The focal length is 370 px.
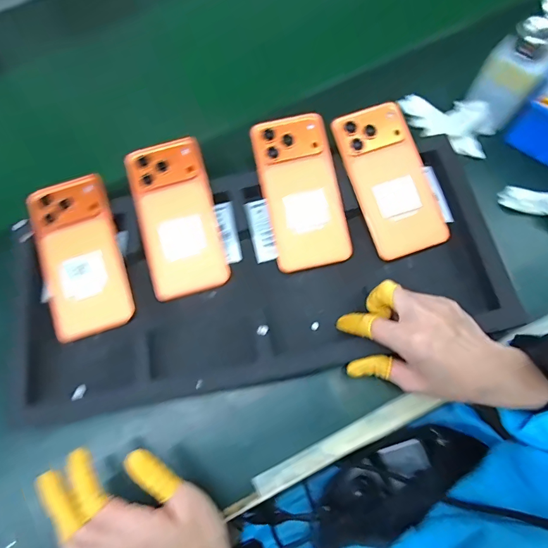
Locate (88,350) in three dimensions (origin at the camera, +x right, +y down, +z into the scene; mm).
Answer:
(-185, 76, 371)

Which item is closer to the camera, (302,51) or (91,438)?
(91,438)

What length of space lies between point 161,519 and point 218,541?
0.05 meters

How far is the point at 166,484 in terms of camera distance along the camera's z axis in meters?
0.30

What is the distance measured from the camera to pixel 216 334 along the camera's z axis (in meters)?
0.38

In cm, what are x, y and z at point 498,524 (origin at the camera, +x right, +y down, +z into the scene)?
(15.9, 17.8, 26.5)

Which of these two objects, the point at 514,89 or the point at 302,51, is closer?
the point at 514,89

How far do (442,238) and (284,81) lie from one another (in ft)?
1.79

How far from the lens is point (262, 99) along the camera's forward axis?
79.9cm

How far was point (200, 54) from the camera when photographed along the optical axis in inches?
30.29

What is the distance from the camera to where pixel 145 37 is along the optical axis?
2.422 ft

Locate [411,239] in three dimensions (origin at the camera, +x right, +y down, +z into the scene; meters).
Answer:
(0.140, -0.035, 0.381)

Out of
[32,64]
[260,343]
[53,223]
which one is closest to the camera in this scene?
[260,343]

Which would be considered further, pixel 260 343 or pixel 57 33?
pixel 57 33

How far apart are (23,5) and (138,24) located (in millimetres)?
189

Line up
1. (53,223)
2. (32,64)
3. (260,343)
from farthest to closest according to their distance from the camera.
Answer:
(32,64) > (53,223) > (260,343)

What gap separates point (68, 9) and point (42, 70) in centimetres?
11.6

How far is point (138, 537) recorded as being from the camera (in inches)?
11.27

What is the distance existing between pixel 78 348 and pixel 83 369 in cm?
2.2

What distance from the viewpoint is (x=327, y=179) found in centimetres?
39.1

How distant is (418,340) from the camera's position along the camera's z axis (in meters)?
0.30

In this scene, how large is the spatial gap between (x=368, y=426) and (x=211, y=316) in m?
0.19

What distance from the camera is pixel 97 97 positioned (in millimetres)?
745
